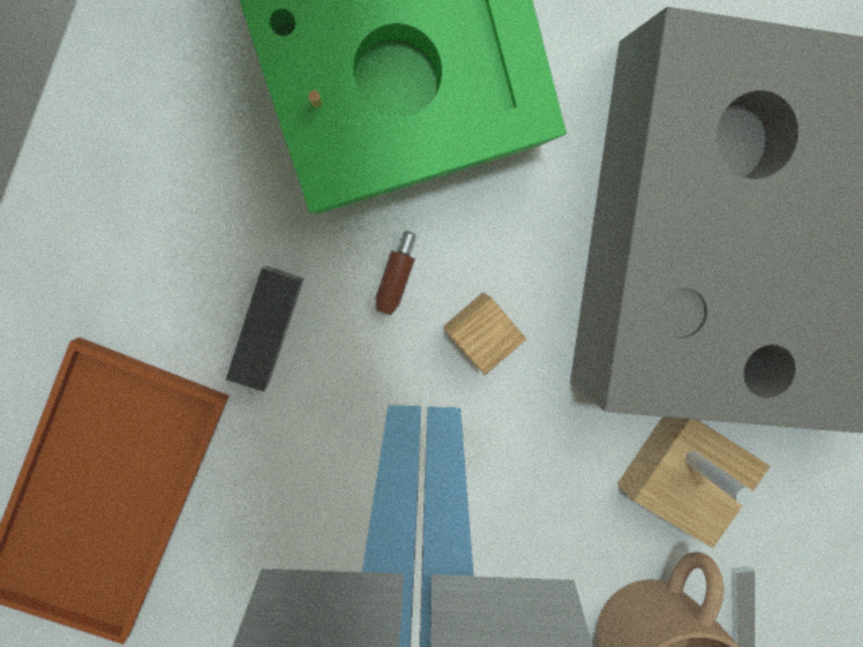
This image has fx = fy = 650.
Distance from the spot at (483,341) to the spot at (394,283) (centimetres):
6 cm
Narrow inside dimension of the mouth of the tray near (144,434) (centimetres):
9 cm
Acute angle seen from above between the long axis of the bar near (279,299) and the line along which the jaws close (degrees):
73°
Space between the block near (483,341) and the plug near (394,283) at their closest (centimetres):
3 cm
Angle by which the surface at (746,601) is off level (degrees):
0°
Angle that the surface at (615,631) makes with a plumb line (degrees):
4°
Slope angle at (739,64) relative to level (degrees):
0°
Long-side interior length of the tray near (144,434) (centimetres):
16 cm
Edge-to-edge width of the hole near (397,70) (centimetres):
5 cm
